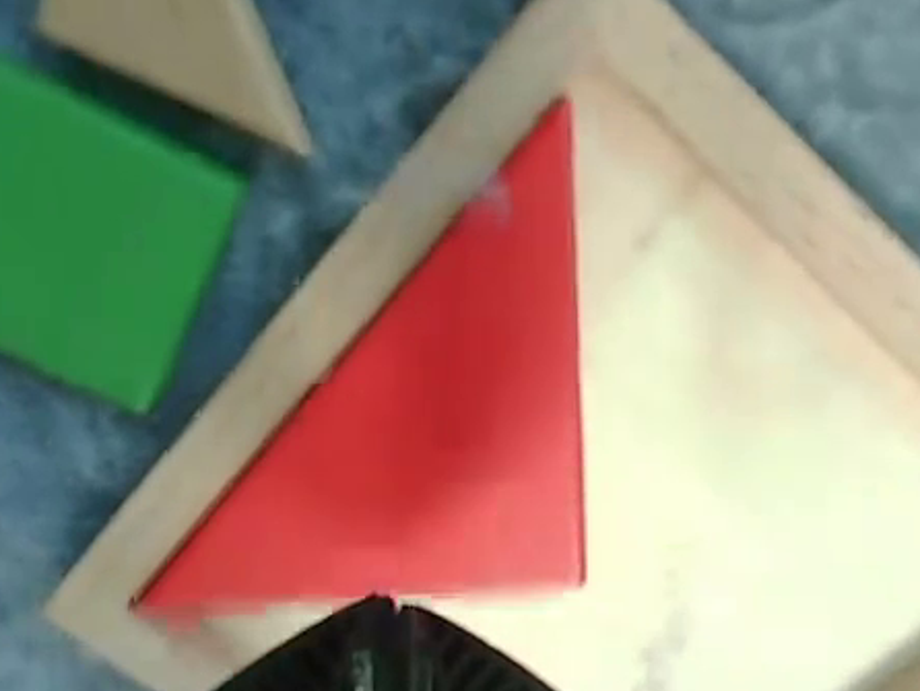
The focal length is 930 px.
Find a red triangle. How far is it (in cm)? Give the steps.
Position in the image: (423, 475)
Endpoints: (350, 351), (583, 545)
Span in the image = sqrt((583 - 350)^2 + (545 - 351)^2) = 303 px
Real span ≈ 4.3 cm
Distance = focal length * real span / span in the image = 930 * 4.3 / 303 = 13.2 cm
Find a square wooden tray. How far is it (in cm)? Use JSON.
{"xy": [840, 491], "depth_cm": 13.8}
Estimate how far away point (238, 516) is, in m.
0.132
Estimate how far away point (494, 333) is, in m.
0.121
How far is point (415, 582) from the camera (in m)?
0.136
